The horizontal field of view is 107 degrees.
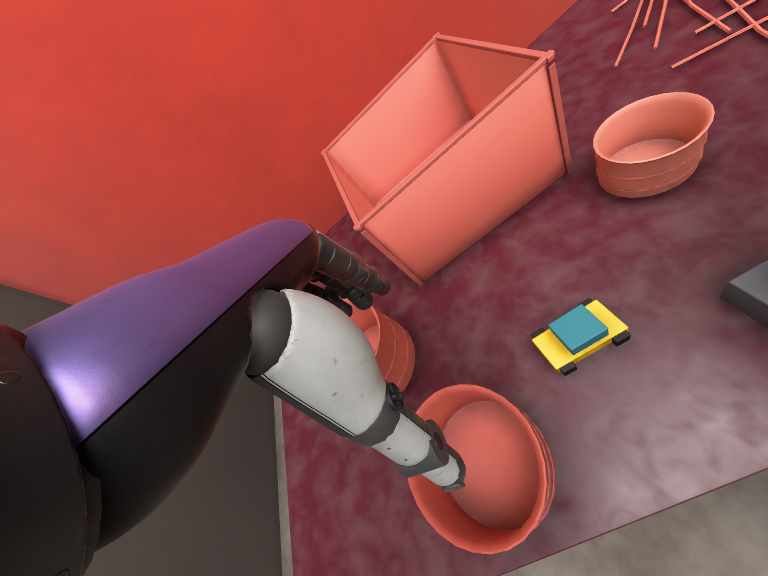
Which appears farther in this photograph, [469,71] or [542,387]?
[469,71]

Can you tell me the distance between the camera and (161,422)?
0.075 m

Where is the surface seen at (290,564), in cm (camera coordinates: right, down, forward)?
(-43.7, 129.2, 133.1)

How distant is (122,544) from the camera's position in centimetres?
100.9

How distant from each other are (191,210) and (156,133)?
0.303 m

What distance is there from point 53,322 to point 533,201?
641 mm

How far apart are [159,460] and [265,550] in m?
1.803

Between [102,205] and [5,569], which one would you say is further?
[102,205]

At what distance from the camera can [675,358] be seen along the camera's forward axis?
0.348 meters

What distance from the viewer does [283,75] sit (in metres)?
1.015

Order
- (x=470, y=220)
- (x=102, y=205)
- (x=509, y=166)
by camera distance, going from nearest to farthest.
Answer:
(x=509, y=166), (x=470, y=220), (x=102, y=205)

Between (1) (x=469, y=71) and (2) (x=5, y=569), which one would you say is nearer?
(2) (x=5, y=569)

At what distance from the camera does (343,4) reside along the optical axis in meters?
0.940

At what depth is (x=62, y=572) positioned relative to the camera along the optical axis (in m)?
0.059

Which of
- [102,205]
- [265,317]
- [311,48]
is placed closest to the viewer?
[265,317]

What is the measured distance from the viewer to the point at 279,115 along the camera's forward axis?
1.092 meters

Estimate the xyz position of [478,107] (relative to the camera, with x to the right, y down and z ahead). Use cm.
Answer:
(22.5, -43.0, 67.8)

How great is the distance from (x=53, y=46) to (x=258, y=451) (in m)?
1.818

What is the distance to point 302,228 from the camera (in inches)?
7.43

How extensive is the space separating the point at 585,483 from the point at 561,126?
1.694ft

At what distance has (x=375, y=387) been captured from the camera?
0.152 metres

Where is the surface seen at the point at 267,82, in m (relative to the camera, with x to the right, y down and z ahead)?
(-0.415, -0.732, 1.015)

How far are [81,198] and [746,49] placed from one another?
1.830 meters
